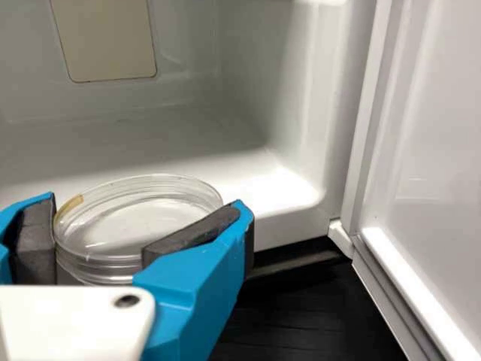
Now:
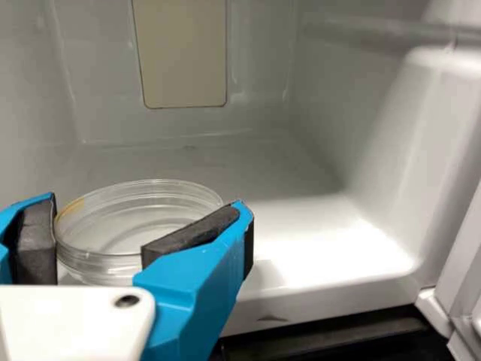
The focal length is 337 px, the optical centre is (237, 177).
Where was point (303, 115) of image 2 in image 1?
[232, 79]
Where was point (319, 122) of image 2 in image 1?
[245, 82]
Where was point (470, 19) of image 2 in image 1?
out of view
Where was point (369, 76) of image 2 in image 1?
[273, 25]
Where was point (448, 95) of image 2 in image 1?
[324, 26]
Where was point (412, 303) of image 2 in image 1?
[326, 235]
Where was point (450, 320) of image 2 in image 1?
[352, 242]
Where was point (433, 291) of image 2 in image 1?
[339, 221]
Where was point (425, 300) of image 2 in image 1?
[334, 230]
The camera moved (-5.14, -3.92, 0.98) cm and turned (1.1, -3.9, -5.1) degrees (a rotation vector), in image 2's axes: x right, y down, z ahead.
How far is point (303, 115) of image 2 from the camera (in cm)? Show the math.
Same point in image 1: (232, 79)
Lens distortion: small
With the camera's turn undone = (232, 79) rotated by (-1.1, 3.9, 5.1) degrees = (263, 87)
Parallax in x = 263 - 303 = -40 px
Pixels from centre = 263 - 237 = 26 px
Depth = (focal length × move right - pixels from centre × move ahead) / parallax = (337 × (-5.14) - 26 × 0.98) / (-40) = (-1732.18 - 25.48) / (-40) = -1757.66 / (-40) = 43.9 cm
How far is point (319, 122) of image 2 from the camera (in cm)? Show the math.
Same point in image 1: (245, 82)
Lens distortion: small
With the camera's turn undone = (245, 82) rotated by (-1.1, 3.9, 5.1) degrees = (276, 91)
Parallax in x = 276 - 319 = -43 px
Pixels from centre = 276 - 237 = 39 px
Depth = (focal length × move right - pixels from centre × move ahead) / parallax = (337 × (-5.14) - 39 × 0.98) / (-43) = (-1732.18 - 38.22) / (-43) = -1770.4 / (-43) = 41.2 cm
